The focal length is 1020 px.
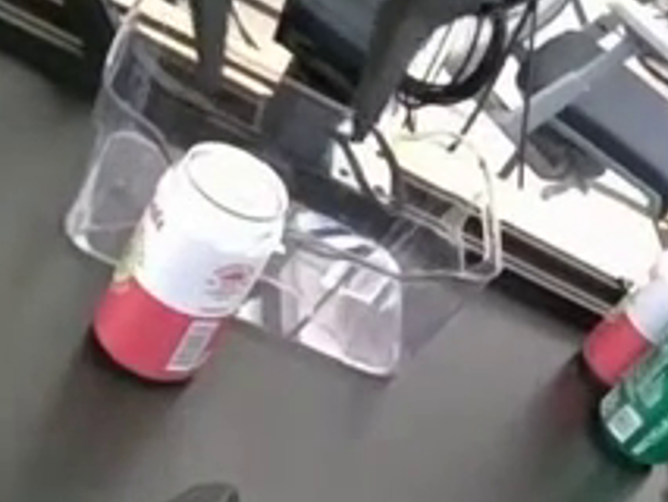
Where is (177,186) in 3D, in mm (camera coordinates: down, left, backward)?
(-30, 75, -513)

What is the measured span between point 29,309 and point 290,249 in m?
0.147

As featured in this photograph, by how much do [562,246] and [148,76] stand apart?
0.399 m

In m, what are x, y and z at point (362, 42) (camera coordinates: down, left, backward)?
(-0.139, -0.021, -0.712)

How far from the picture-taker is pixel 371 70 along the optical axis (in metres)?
0.465

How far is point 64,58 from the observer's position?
2.498ft

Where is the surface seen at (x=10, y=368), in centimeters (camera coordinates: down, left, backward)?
(6.1, 16.2, -52.9)

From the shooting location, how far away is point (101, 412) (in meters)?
0.536

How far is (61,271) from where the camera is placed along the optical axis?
0.603 metres

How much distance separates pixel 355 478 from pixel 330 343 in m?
0.098

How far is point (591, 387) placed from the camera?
0.795m

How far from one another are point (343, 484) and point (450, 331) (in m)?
0.212

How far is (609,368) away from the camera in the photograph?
0.787m

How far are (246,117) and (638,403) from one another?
349 millimetres

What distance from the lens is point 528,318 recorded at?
2.749 ft

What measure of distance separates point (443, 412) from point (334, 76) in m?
0.245

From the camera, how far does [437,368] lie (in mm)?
711

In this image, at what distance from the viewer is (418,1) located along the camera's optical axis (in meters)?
0.443
